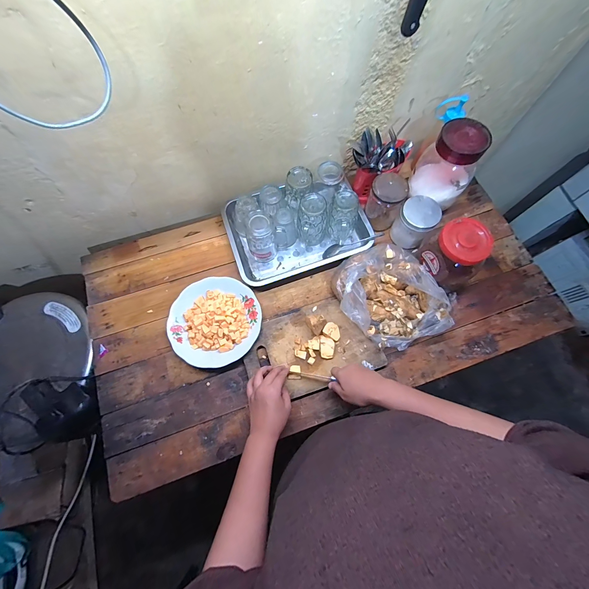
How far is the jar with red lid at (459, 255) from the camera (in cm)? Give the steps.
Opposite edges: (430, 275), (487, 228)
Physical size ≈ 16.8 cm
Size in pixels = √((487 - 430)² + (275 - 228)²) = 74 px
Focal length ≈ 280 px
Distance = focal length · physical size / size in pixels = 280 · 16.8 / 74 = 63.6 cm
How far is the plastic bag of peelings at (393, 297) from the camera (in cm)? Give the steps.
Opposite edges: (358, 254), (431, 336)
Physical size ≈ 25.2 cm
Size in pixels = √((431 - 358)² + (336 - 254)²) = 110 px
Distance = focal length · physical size / size in pixels = 280 · 25.2 / 110 = 64.1 cm
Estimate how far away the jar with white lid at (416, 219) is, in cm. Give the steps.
Opposite edges: (429, 197), (402, 248)
Physical size ≈ 14.2 cm
Size in pixels = √((429 - 402)² + (248 - 197)²) = 58 px
Distance = focal length · physical size / size in pixels = 280 · 14.2 / 58 = 68.6 cm
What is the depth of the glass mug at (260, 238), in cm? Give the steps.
Opposite edges: (256, 213), (264, 263)
Physical size ≈ 12.3 cm
Size in pixels = √((264 - 256)² + (263 - 213)²) = 51 px
Distance = focal length · physical size / size in pixels = 280 · 12.3 / 51 = 67.5 cm
